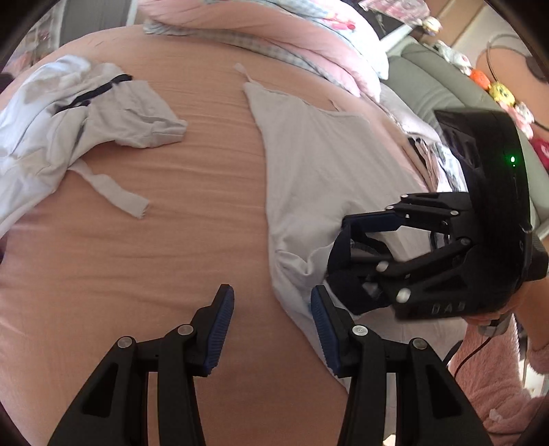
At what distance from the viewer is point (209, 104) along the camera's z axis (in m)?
0.228

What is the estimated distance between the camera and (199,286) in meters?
0.124

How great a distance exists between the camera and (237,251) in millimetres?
146

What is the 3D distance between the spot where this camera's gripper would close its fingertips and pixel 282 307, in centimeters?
1.7

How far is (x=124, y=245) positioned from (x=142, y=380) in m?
0.089

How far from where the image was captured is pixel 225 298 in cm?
10.3

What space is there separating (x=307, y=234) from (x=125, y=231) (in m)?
0.131

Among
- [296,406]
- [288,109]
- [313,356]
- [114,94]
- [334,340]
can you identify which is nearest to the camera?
[334,340]

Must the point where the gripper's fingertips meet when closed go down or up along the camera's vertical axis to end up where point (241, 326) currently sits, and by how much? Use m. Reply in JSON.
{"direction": "down", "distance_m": 0.022}

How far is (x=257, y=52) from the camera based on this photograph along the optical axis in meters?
0.493

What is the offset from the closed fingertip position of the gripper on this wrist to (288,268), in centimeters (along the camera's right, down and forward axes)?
(1.1, -1.2, 0.4)

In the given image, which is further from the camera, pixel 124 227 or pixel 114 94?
pixel 114 94

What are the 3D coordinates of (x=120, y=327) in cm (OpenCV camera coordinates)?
(-8.7, 5.4, 9.0)

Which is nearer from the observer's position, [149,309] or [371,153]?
[149,309]

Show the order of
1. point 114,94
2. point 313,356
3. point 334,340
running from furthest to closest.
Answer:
point 114,94 > point 313,356 > point 334,340

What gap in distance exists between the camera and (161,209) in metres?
0.138

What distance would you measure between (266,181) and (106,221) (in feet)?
0.462

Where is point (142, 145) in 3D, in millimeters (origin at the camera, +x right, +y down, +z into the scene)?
(-114, -79, 151)

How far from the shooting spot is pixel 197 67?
0.947 feet

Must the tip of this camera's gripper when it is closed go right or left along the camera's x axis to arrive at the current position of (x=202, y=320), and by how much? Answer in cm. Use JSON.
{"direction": "left", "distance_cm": 2.9}

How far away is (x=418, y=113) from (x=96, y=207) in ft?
4.669

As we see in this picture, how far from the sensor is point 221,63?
0.332 meters

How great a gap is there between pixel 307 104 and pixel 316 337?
36.5 centimetres

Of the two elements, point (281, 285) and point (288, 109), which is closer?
point (281, 285)

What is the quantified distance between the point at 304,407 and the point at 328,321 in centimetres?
8.2

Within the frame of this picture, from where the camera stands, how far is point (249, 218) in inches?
6.44

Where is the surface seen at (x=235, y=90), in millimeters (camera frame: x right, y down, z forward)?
(-56, -228, 275)
